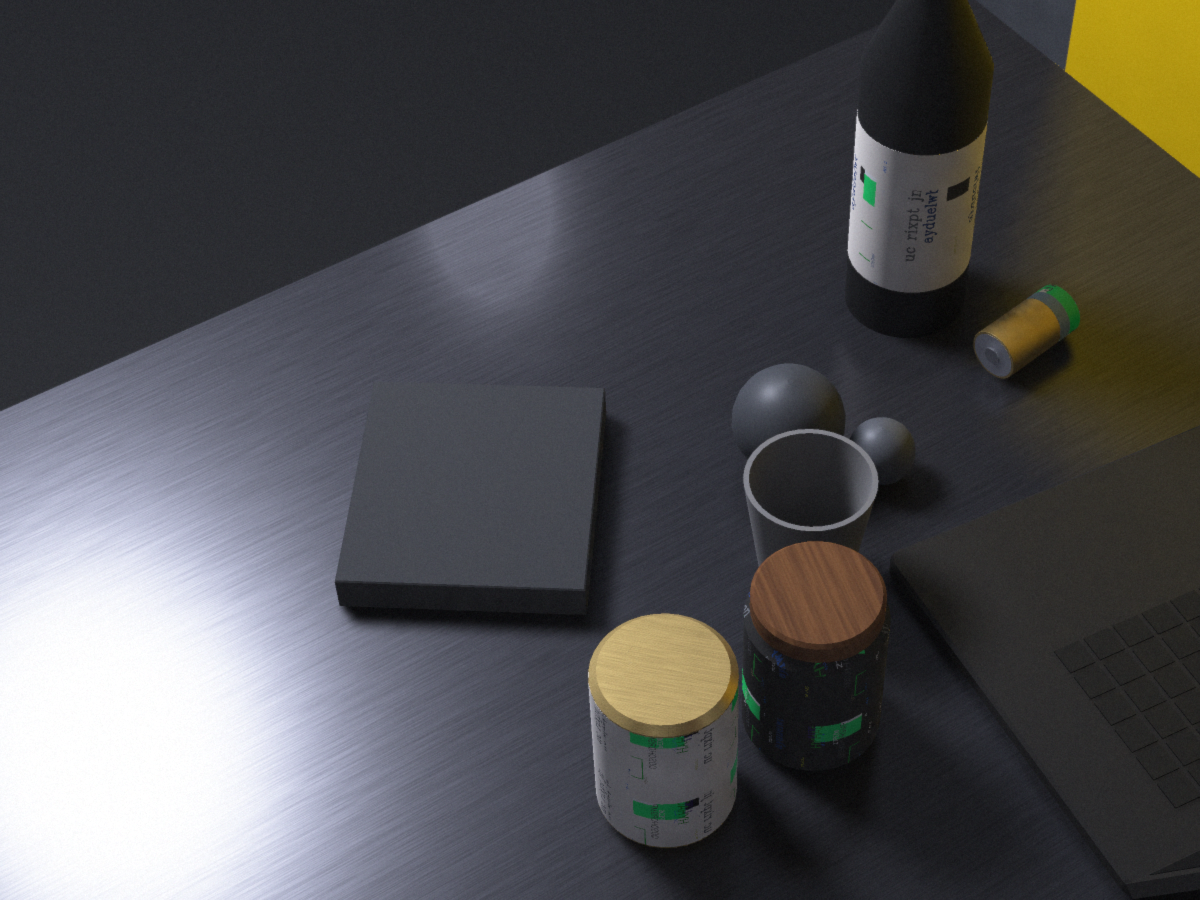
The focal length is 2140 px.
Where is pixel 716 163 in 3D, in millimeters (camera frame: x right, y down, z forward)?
(79, -195, 1458)

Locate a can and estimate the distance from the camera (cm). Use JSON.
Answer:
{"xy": [664, 729], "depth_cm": 102.5}

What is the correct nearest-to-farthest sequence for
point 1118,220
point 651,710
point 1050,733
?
point 651,710
point 1050,733
point 1118,220

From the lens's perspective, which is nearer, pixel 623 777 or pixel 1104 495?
pixel 623 777

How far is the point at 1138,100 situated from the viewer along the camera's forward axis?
1668 millimetres

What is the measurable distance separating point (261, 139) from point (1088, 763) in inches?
80.79

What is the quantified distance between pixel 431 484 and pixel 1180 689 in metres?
0.43

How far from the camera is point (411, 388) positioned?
129.6 centimetres

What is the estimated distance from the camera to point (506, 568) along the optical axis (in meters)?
1.20

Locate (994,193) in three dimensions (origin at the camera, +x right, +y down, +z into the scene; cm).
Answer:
(26.3, -17.1, 142.7)

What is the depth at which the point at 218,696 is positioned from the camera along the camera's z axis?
118.0cm

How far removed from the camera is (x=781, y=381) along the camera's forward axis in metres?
1.23

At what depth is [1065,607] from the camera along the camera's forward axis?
3.884 feet

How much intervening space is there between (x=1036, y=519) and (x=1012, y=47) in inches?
17.65

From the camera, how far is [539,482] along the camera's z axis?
4.078 feet

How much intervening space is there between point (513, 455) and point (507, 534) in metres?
0.06

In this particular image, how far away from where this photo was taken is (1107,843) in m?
1.08

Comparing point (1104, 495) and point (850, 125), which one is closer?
point (1104, 495)

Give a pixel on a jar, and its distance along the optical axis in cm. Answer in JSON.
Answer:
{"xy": [814, 655], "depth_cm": 105.5}
